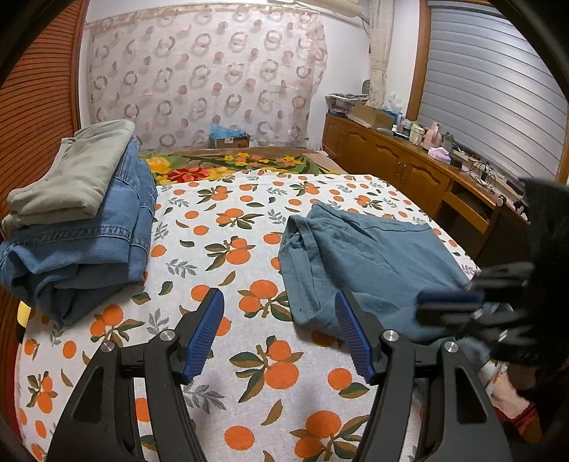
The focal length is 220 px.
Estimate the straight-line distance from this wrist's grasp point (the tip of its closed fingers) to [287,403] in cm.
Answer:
9.0

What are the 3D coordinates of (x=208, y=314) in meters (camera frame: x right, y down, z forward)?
(-0.032, 0.033, 0.091)

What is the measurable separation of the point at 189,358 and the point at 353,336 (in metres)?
0.065

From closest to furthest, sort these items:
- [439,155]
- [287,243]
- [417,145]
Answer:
[287,243] < [439,155] < [417,145]

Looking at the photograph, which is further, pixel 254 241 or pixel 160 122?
pixel 160 122

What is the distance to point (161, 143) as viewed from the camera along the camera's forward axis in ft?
5.557

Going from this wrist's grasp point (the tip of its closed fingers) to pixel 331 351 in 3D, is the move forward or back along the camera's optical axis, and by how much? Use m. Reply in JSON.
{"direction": "forward", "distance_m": 0.041}

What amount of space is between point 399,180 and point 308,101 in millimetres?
1213

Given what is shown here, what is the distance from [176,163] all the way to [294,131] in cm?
137.7

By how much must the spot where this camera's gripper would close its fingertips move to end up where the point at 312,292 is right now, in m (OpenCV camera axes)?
(0.033, 0.018, 0.085)

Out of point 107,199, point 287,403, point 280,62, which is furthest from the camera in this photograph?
point 280,62

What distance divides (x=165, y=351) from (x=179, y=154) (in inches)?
55.24

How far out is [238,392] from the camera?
13.7 centimetres

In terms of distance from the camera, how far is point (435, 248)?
29.4 centimetres

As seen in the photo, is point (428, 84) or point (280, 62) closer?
point (428, 84)

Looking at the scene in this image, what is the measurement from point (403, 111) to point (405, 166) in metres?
0.749

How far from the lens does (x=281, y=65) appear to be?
1.583 m

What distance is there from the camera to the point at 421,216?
384 millimetres

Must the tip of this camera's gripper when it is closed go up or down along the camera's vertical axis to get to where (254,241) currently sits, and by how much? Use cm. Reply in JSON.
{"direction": "up", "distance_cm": 3.2}

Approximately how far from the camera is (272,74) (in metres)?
1.631

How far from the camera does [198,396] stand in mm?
128

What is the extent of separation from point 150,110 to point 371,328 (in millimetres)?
2183

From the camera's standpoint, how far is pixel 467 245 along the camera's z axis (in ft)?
3.669

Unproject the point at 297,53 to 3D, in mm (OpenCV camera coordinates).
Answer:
(175, -1764, 1533)

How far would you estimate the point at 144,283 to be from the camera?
198 millimetres

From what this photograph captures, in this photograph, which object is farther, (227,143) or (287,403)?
(227,143)

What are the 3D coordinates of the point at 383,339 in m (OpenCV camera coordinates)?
(0.039, 0.037, 0.069)
